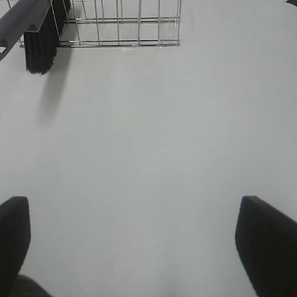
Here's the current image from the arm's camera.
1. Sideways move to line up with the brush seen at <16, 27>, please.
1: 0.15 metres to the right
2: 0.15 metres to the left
2: 0.15 metres to the left
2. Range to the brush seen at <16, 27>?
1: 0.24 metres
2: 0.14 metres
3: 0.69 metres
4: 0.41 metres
4: 0.41 metres
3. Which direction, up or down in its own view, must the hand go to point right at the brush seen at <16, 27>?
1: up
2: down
1: up
